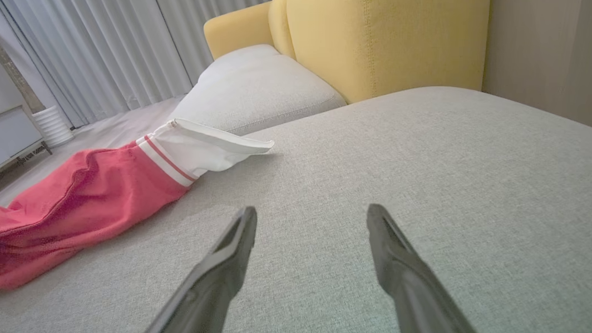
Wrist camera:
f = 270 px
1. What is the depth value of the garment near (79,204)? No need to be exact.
28 centimeters.
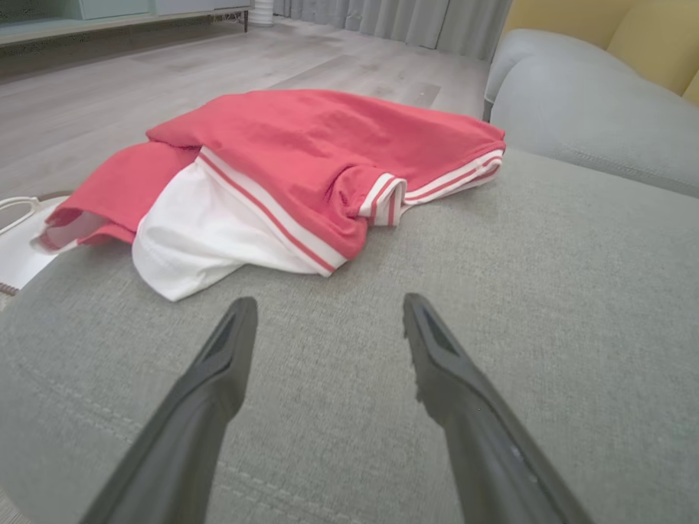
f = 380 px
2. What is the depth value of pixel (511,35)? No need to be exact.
219 centimeters.
